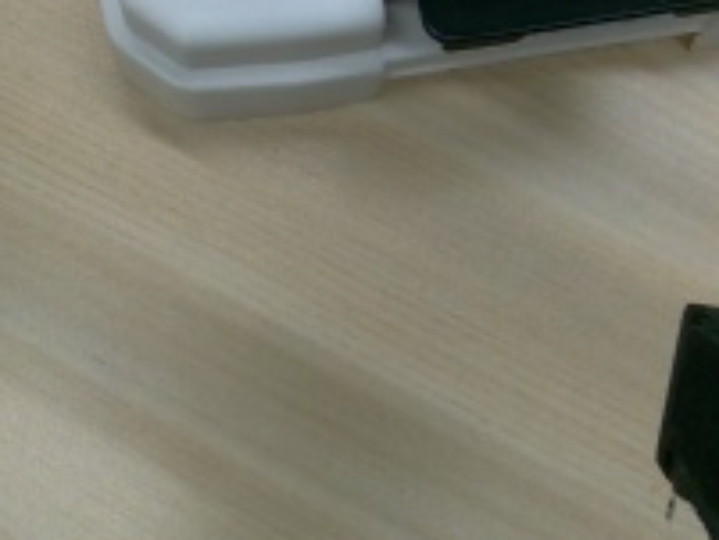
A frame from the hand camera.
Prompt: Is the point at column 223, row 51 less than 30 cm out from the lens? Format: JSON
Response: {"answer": true}

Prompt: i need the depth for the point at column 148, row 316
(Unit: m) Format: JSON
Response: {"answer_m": 0.168}

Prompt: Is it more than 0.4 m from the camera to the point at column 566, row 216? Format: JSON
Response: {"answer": false}

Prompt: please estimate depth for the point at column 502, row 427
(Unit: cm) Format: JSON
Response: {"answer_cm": 17.4}

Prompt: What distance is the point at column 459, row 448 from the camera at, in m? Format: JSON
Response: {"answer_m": 0.172}

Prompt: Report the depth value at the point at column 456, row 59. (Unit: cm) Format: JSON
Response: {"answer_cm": 16.5}

